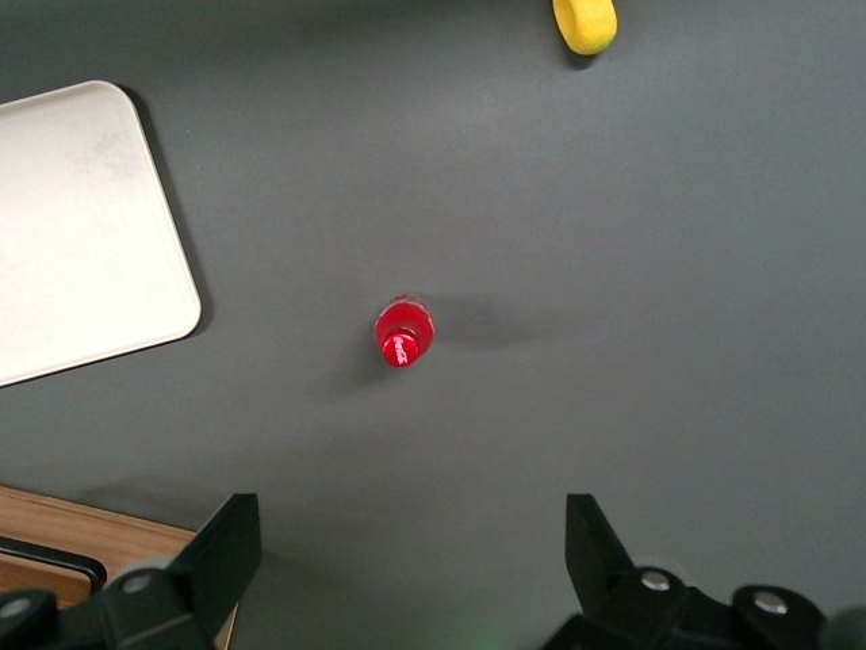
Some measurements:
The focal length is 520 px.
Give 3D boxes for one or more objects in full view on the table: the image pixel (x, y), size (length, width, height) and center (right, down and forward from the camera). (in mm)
- red bottle: [405, 329], [44, 43, 179], [-25, -3, 488] mm

